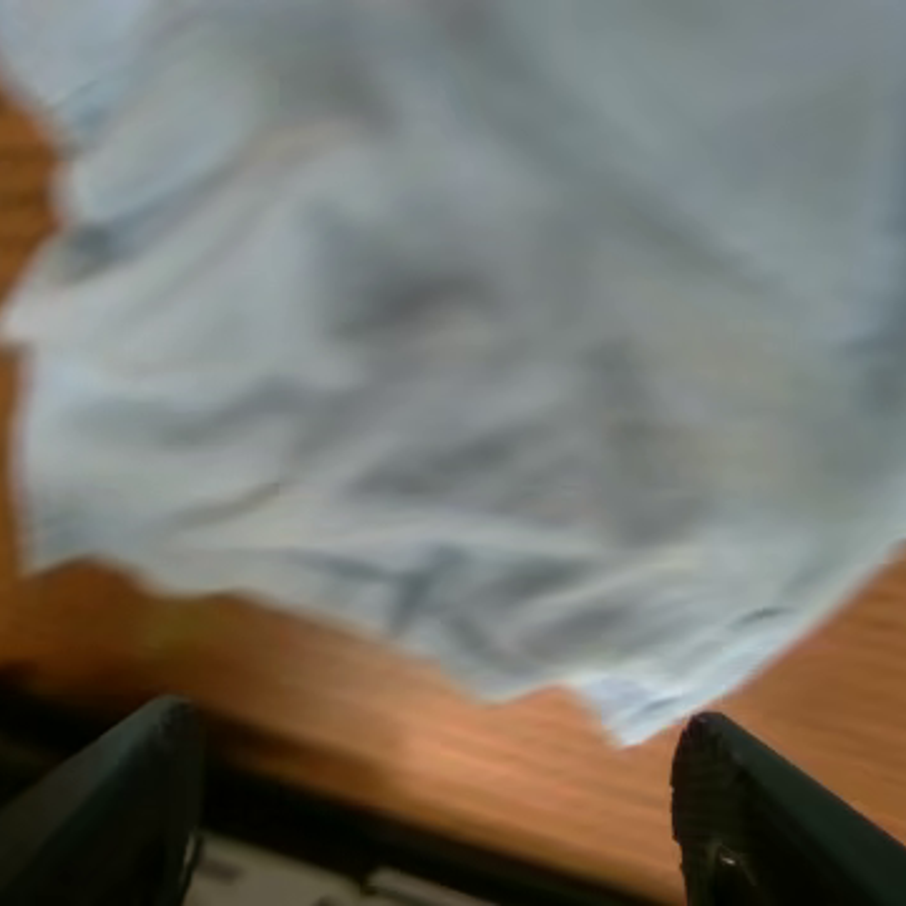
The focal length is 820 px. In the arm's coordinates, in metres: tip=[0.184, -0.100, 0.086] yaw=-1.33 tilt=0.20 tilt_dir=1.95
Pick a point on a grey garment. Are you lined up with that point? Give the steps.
Grey garment: at (559, 310)
Going straight down, the gripper lands at: (527, 412)
Offset right in the image ≈ 0.005 m
Offset up in the image ≈ 0.024 m
Image right, in the arm's axes = (cos(yaw), sin(yaw)) = (cos(-1.33), sin(-1.33)) = (0.238, -0.971)
Image up, in the arm's axes = (-sin(yaw), cos(yaw)) = (0.971, 0.238)
Move = offset right × image right + offset up × image up = 0.005 × (0.238, -0.971) + 0.024 × (0.971, 0.238) = (0.024, 0.001) m
New position = tip + move = (0.184, -0.100) + (0.024, 0.001) = (0.208, -0.099) m
Distance to move = √(0.024² + 0.001²) = 0.024 m
Lined up (within 0.02 m)? 0.024 ≥ 0.02, so no
